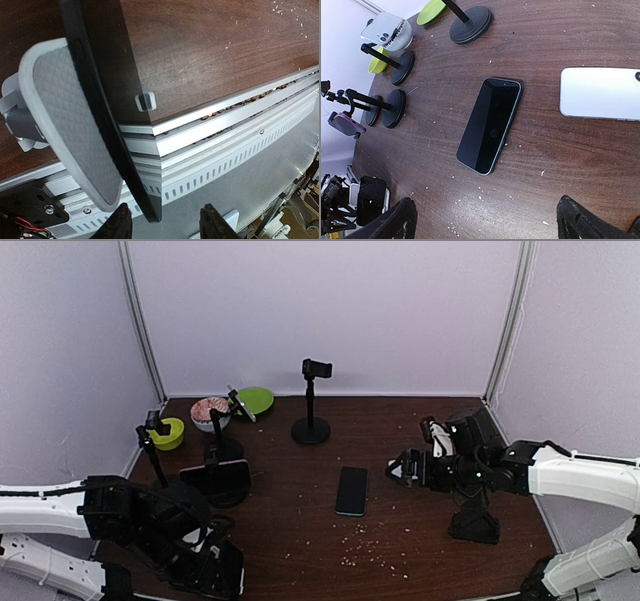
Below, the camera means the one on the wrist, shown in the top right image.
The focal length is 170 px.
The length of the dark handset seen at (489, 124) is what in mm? 147
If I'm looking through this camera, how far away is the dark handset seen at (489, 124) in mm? 253
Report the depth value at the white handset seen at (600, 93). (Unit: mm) 180
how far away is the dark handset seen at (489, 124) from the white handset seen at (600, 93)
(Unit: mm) 164
